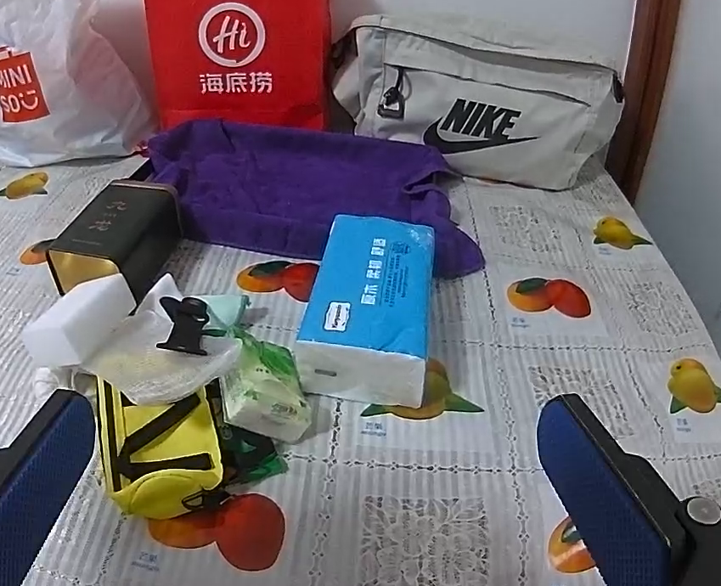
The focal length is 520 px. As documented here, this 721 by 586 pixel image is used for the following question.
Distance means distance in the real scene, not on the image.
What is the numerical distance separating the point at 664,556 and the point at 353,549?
253 mm

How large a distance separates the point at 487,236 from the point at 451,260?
83 mm

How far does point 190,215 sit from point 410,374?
27.7cm

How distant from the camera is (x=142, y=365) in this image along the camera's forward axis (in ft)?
1.006

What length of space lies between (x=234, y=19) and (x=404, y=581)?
0.604 m

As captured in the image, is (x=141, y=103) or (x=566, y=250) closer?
(x=566, y=250)

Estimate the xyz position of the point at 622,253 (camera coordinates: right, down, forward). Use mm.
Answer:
(296, -38, 534)

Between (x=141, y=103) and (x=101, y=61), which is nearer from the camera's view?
(x=101, y=61)

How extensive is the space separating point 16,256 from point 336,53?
48.7 cm

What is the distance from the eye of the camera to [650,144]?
74.3cm

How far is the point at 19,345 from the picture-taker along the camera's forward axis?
1.239 feet

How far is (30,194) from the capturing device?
0.559 m

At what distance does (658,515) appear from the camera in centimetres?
7.0

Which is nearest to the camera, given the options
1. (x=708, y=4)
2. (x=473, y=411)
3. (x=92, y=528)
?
(x=92, y=528)

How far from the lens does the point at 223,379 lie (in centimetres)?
32.5

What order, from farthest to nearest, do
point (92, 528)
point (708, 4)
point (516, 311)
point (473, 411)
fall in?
point (708, 4), point (516, 311), point (473, 411), point (92, 528)

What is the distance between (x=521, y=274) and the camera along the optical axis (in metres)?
0.491

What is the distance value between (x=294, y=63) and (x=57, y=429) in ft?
1.976

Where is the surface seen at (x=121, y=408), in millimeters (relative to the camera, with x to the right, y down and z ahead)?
(-151, 77, 305)

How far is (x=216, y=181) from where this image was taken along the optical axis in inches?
23.18

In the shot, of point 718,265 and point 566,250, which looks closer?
point 566,250

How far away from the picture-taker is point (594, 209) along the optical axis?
0.604 m

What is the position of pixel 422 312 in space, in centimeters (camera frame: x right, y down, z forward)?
(4.4, 1.4, 36.6)
